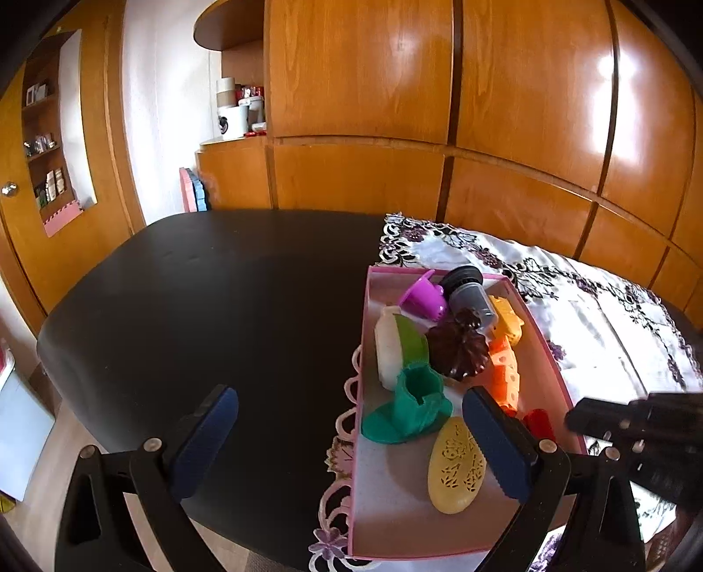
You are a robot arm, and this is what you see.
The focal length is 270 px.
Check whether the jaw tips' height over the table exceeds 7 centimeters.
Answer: Yes
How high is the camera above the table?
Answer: Approx. 20.6 centimeters
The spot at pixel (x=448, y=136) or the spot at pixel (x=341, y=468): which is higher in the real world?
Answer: The spot at pixel (x=448, y=136)
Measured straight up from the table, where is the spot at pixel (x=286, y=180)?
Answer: Approx. 6.4 centimeters
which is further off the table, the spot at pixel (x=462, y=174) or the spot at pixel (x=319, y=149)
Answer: The spot at pixel (x=319, y=149)
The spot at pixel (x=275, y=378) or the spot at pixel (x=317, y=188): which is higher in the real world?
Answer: The spot at pixel (x=317, y=188)
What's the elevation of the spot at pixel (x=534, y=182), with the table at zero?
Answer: Approx. 12.4 centimeters
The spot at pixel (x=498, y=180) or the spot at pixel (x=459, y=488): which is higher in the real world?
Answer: The spot at pixel (x=498, y=180)
